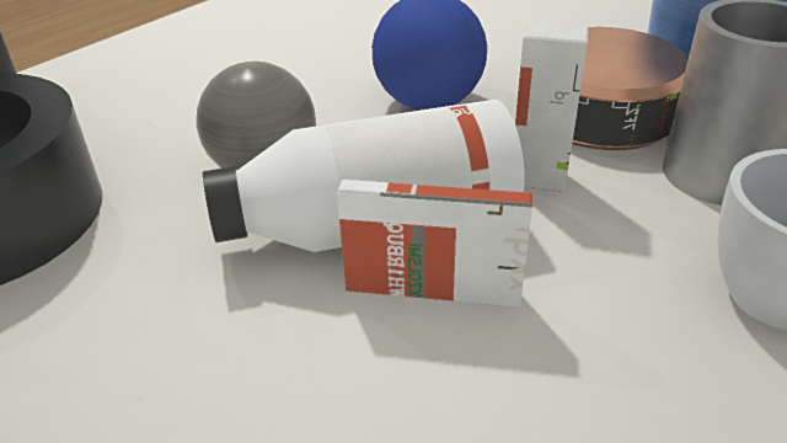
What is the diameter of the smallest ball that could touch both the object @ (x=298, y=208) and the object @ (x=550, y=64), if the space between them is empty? 11 mm
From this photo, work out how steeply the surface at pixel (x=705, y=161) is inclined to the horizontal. 89°
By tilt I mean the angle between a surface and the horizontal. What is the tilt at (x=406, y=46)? 63°
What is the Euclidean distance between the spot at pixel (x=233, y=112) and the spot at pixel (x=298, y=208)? 67 mm
